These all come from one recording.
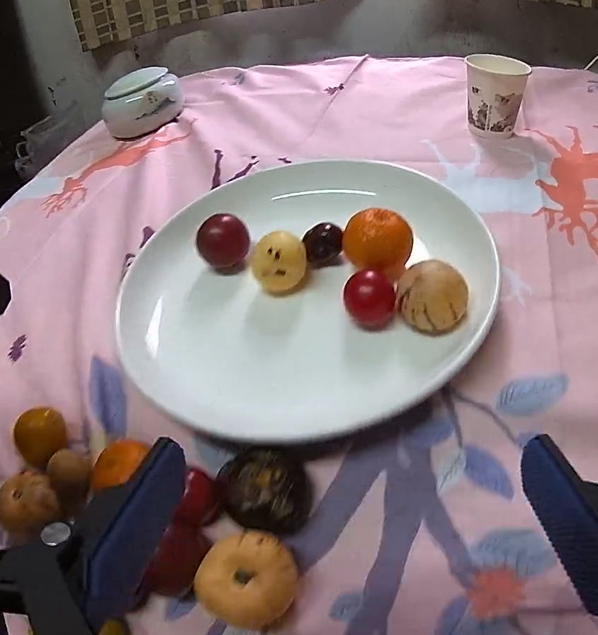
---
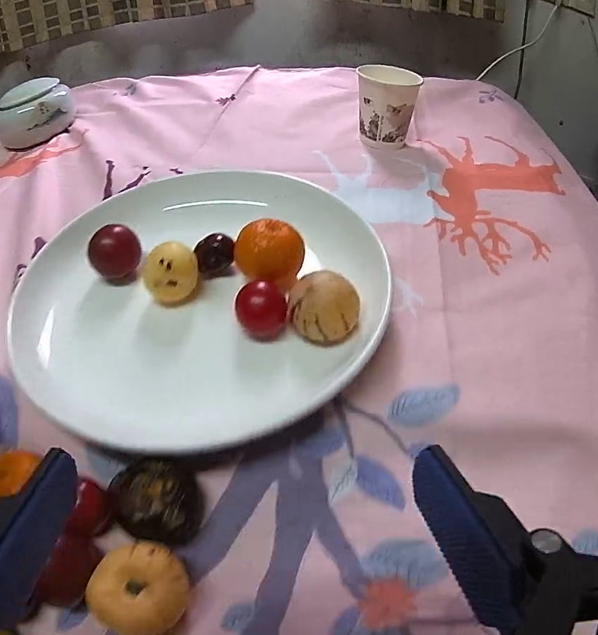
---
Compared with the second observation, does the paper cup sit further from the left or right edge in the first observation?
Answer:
left
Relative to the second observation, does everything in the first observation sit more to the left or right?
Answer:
right
